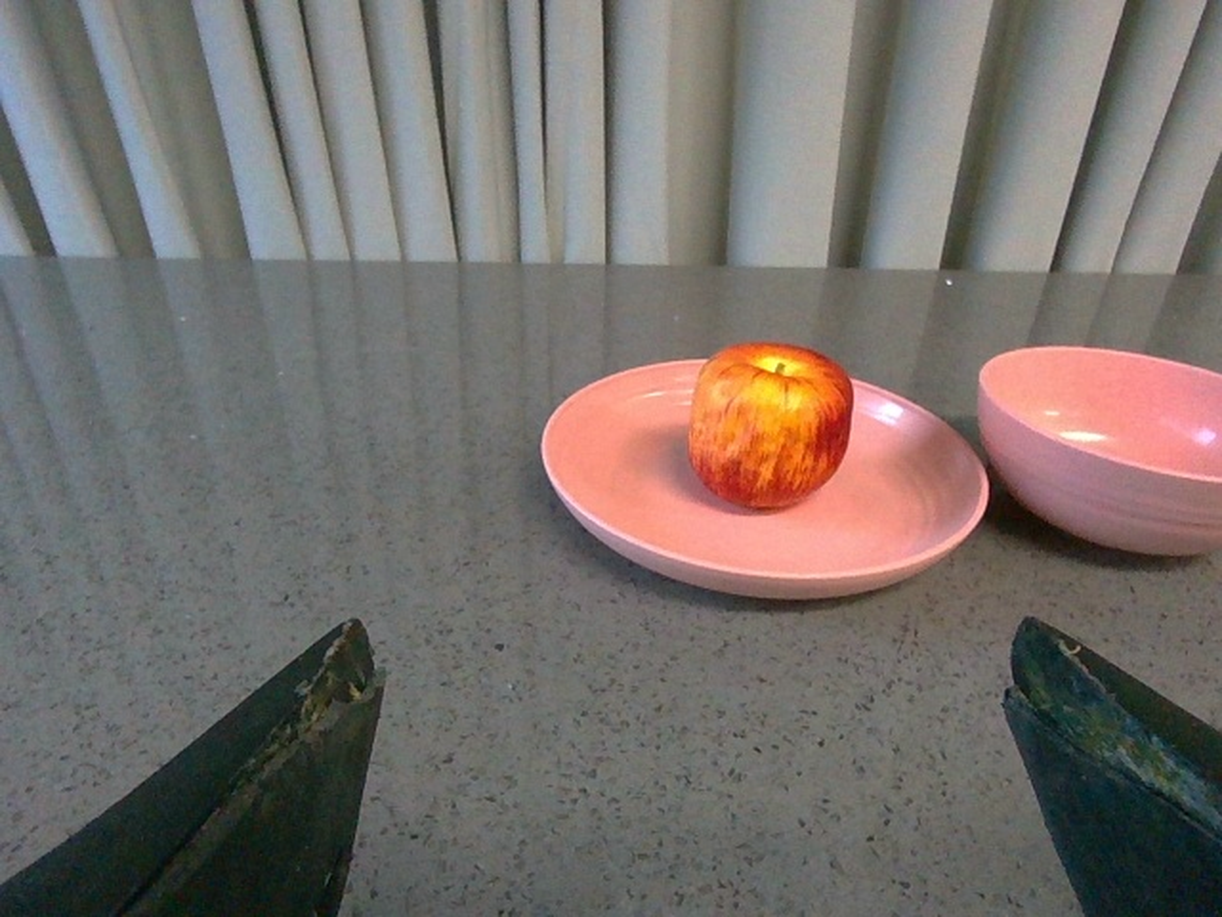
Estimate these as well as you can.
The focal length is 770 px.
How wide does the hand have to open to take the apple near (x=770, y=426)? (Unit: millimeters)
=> approximately 66 millimeters
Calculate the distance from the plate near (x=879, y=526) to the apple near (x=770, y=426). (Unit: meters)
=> approximately 0.072 meters
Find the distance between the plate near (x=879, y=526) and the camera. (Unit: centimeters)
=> approximately 32.7 centimeters
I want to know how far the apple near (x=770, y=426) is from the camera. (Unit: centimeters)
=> approximately 29.9 centimeters
